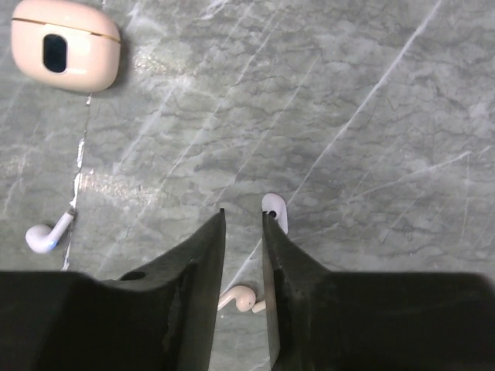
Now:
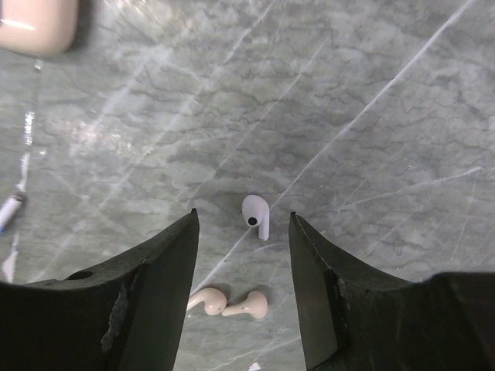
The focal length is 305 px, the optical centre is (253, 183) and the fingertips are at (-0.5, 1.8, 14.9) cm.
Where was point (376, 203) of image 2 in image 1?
[381, 193]
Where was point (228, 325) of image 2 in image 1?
[259, 324]
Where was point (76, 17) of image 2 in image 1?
[118, 60]
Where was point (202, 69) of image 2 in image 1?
[218, 91]
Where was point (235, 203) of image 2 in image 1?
[255, 202]
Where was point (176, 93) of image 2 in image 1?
[199, 112]
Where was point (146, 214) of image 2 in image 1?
[178, 220]
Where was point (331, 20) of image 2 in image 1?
[319, 41]
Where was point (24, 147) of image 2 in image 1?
[76, 169]
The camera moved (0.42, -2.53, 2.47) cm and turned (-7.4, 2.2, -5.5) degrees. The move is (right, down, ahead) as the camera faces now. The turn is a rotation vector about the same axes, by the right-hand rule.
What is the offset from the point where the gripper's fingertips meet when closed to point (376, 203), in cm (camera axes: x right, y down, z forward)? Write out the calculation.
In image 1: (381, 193)
Lens distortion: small
Corrected for the turn = (381, 193) rotated by (7.4, -2.2, 5.5) degrees = (368, 165)
Disparity in y = 165 - 203 = -38 px
Pixels from centre = 165 - 183 = -18 px
Depth = (focal length * move down - pixels from centre * move ahead) / disparity = (305 * (-2.53) - (-18) * 2.47) / (-38) = (-771.65 - (-44.46)) / (-38) = -727.19 / (-38) = 19.1 cm
Right of the camera = (x - centre x) * depth / focal length = (376 - 253) * 19.1 / 305 = 7.7 cm
Down from the camera = (y - centre y) * depth / focal length = (203 - 183) * 19.1 / 305 = 1.3 cm
Offset = (right, down, depth) - fingertips = (7.7, 1.3, 19.1) - (-0.5, 1.8, 14.9) = (8.2, -0.5, 4.2) cm
Between the fingers? no
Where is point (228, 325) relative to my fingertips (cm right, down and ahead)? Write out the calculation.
In image 1: (259, 324)
Lens distortion: small
Corrected for the turn = (259, 324) rotated by (7.4, -2.2, 5.5) degrees = (236, 278)
Disparity in y = 278 - 325 = -47 px
Pixels from centre = 278 - 183 = 95 px
Depth = (focal length * move down - pixels from centre * move ahead) / disparity = (305 * (-2.53) - 95 * 2.47) / (-47) = (-771.65 - 234.65) / (-47) = -1006.3 / (-47) = 21.4 cm
Right of the camera = (x - centre x) * depth / focal length = (228 - 253) * 21.4 / 305 = -1.8 cm
Down from the camera = (y - centre y) * depth / focal length = (325 - 183) * 21.4 / 305 = 10.0 cm
Offset = (right, down, depth) - fingertips = (-1.8, 10.0, 21.4) - (-0.5, 1.8, 14.9) = (-1.3, 8.2, 6.5) cm
Between the fingers? no
